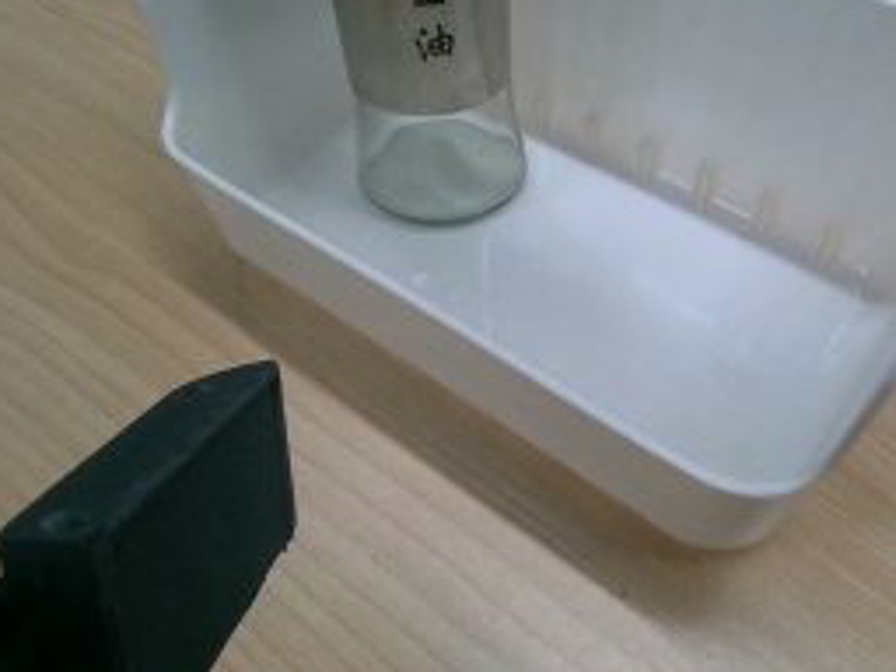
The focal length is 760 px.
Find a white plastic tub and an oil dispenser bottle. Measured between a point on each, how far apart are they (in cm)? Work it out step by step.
White plastic tub: pixel (792, 162), depth ≈ 25.8 cm
Oil dispenser bottle: pixel (428, 99), depth ≈ 23.7 cm
Gap across the image ≈ 12.1 cm
Depth gap = 25.8 − 23.7 = 2.1 cm
Total distance = √(gap across the image² + depth gap²) = √(12.1² + 2.1²) = 12.3 cm
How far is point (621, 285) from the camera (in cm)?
26.4
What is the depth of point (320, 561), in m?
0.204
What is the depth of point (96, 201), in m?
0.291
